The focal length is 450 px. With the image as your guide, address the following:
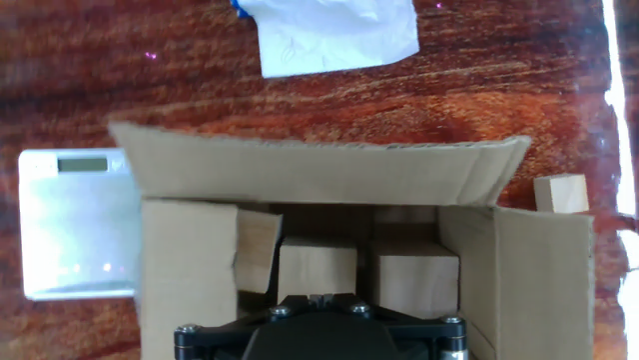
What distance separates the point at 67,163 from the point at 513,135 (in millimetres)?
386

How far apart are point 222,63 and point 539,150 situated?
291 mm

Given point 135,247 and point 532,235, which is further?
point 135,247

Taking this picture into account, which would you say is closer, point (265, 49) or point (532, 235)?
point (532, 235)

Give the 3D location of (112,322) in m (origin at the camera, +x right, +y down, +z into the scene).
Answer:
(-0.186, 0.119, 0.399)

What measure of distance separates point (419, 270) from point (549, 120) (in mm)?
188

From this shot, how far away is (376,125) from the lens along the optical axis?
0.40 meters

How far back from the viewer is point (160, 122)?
1.294 feet

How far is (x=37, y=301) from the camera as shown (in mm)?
396

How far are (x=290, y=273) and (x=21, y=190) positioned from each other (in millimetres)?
241

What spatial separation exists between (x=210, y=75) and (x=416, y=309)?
0.850ft

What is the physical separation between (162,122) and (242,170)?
19.4 cm

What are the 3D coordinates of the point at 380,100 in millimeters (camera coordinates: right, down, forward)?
(51, -76, 399)

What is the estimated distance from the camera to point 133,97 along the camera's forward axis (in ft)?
1.29

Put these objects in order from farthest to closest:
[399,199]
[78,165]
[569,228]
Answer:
1. [78,165]
2. [399,199]
3. [569,228]

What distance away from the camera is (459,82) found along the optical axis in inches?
15.73

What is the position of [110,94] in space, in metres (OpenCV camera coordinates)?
(-0.185, -0.080, 0.392)

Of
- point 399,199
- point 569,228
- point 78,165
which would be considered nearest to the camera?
point 569,228

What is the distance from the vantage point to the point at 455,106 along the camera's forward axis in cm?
40.0

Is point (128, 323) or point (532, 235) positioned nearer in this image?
point (532, 235)

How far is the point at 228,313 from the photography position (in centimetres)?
25.6

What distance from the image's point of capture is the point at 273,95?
0.40 m

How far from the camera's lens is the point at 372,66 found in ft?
1.30
